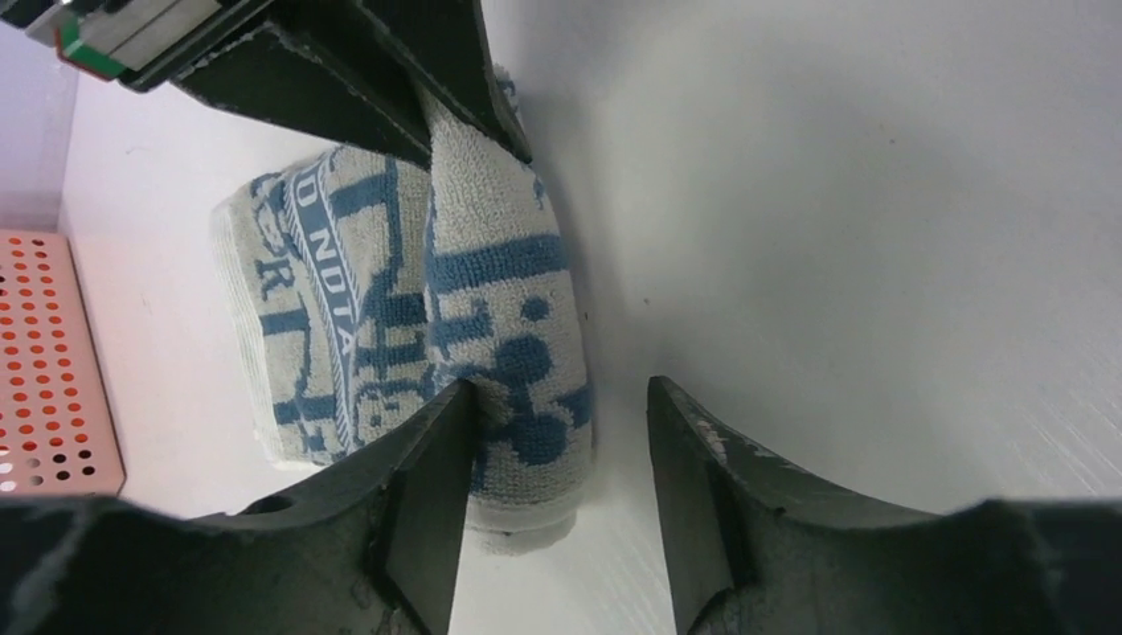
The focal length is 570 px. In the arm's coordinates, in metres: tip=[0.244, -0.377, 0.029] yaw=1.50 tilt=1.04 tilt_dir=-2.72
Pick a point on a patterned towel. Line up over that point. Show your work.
Patterned towel: pixel (394, 270)
Spot straight below the gripper: (562, 390)
Offset right in the picture ≈ -0.063 m
Offset up in the picture ≈ 0.034 m
Picture right, in the arm's axes = (cos(yaw), sin(yaw)) = (cos(1.50), sin(1.50)) = (0.071, 0.997)
Picture up, in the arm's axes = (-sin(yaw), cos(yaw)) = (-0.997, 0.071)
Move = offset right · picture right + offset up · picture up = -0.063 · (0.071, 0.997) + 0.034 · (-0.997, 0.071) = (-0.038, -0.060) m
New position = tip + move = (0.244, -0.377) + (-0.038, -0.060) = (0.206, -0.437) m
Length of the move = √((-0.038)² + (-0.060)²) = 0.071 m
Lined up before the move (within 0.02 m)? 0.071 ≥ 0.02, so no
